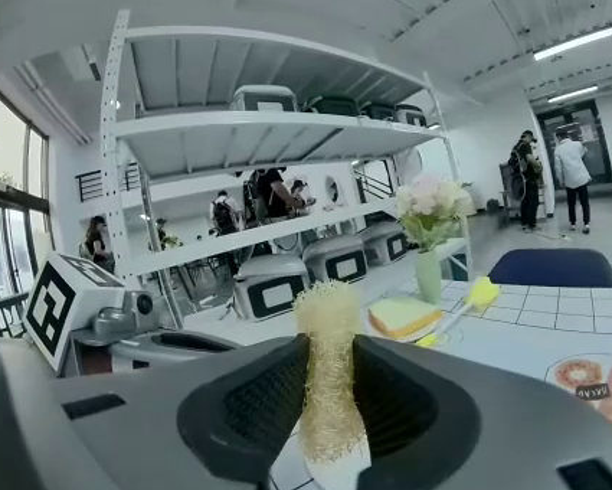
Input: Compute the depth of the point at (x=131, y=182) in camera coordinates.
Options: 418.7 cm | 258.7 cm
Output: 418.7 cm
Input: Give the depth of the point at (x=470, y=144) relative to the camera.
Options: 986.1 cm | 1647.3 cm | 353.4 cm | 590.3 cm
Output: 353.4 cm
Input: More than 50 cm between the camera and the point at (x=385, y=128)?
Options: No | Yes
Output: Yes
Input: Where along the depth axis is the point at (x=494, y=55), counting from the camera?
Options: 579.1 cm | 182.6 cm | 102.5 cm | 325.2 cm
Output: 182.6 cm
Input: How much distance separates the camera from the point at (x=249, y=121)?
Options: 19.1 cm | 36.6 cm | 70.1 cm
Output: 70.1 cm
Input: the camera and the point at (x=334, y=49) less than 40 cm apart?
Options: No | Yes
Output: No
